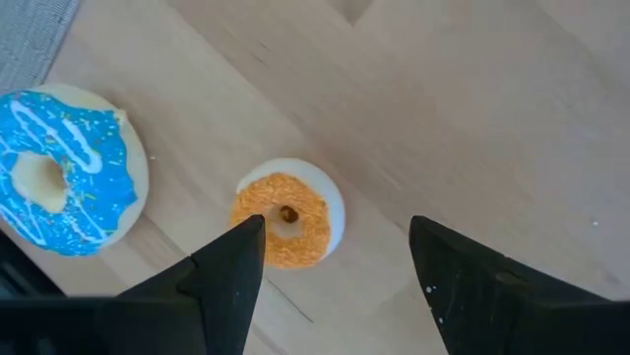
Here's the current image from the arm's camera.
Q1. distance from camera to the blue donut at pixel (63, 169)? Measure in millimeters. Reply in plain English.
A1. Along the camera's viewing axis, the blue donut at pixel (63, 169) is 142 millimeters out.

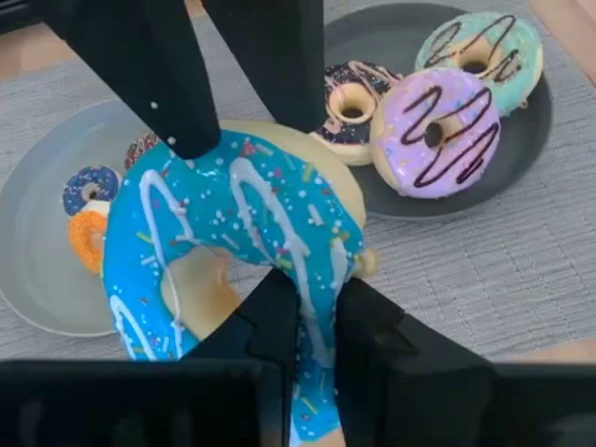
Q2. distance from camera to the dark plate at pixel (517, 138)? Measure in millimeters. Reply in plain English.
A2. Along the camera's viewing axis, the dark plate at pixel (517, 138) is 291 millimeters out.

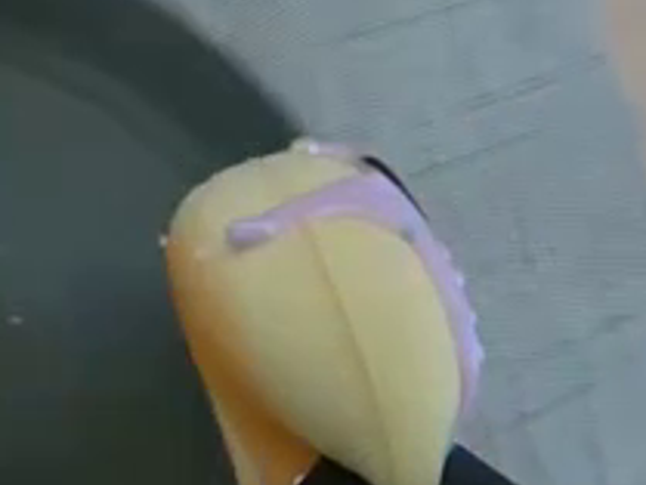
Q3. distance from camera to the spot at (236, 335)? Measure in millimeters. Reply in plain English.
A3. Along the camera's viewing axis, the spot at (236, 335) is 101 millimeters out.

